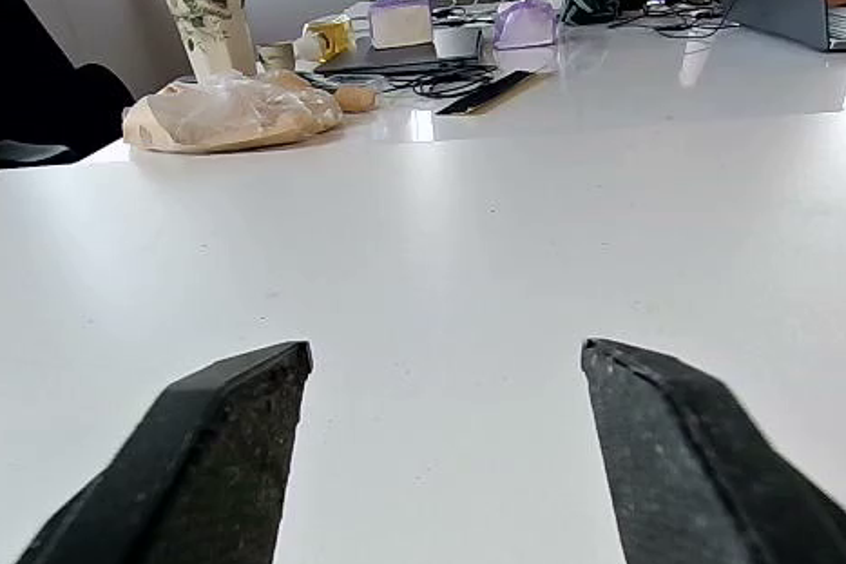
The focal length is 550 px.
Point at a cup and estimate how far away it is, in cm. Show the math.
Location: (211, 15)
Edges: (178, 27), (245, 13)
Span in the image = √((245 - 178)² + (27 - 13)²) = 68 px
True span ≈ 7.9 cm
Distance = focal length × true span / span in the image = 550 × 7.9 / 68 = 63.9 cm
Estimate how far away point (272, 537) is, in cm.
8.4
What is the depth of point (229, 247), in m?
0.380
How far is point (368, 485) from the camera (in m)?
0.193
